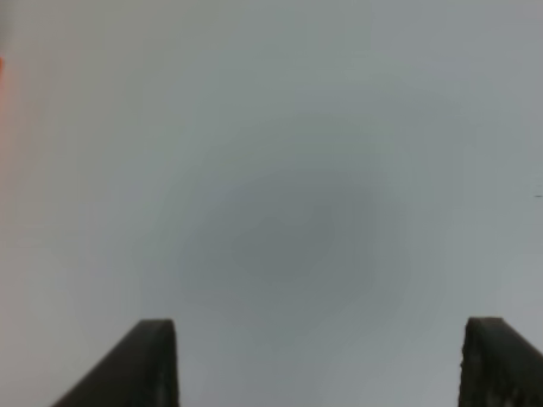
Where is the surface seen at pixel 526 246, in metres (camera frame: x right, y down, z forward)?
(0.156, 0.026, 0.439)

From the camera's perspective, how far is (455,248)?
44.0 cm

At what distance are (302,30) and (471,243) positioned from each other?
9.45 inches

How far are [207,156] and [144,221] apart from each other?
67 millimetres

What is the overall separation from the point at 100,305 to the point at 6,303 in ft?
0.178

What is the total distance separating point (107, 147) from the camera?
1.663 ft

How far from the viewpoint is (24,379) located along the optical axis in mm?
398

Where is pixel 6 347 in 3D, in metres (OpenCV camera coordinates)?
(-0.146, 0.079, 0.411)

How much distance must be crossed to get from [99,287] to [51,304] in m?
0.028

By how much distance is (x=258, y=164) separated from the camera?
0.492 meters

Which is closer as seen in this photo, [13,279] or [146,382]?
[146,382]

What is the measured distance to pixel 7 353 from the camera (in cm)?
40.8

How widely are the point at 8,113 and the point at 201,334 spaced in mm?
237

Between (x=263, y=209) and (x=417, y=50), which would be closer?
(x=263, y=209)

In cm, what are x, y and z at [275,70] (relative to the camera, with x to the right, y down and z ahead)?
(0.3, -10.3, 55.5)

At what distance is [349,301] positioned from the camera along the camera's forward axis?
1.376 feet

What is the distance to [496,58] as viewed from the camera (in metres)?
0.554

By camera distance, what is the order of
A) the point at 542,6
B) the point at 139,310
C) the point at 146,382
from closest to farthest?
the point at 146,382 → the point at 139,310 → the point at 542,6

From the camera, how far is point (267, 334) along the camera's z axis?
1.340 feet

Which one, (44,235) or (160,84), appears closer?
(44,235)

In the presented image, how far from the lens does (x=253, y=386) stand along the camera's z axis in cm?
38.9

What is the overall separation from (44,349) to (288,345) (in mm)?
134

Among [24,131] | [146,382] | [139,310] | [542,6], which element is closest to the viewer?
[146,382]
